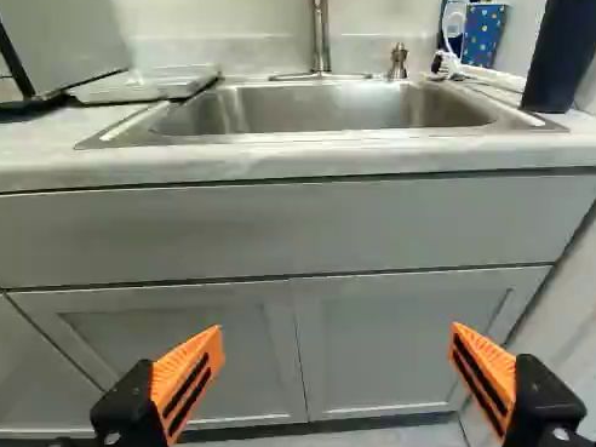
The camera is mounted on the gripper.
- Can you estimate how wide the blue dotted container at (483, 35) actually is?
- 3.1 inches.
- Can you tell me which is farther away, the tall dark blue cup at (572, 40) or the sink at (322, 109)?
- The sink.
